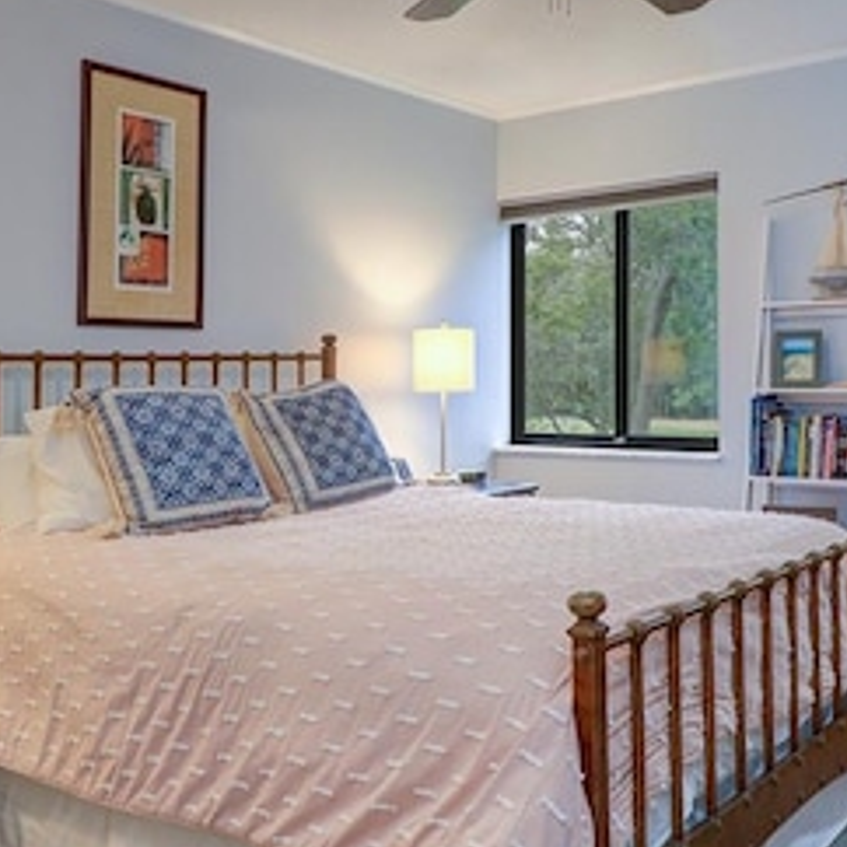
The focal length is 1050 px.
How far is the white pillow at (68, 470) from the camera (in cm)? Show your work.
Opposite edges: (67, 404), (79, 533)
Physical span ≈ 36.1 cm
Span in the image = √((79 - 67)² + (533 - 404)²) = 130 px
Distance from the camera = focal length · physical span / span in the image = 1050 · 36.1 / 130 = 291.6 cm
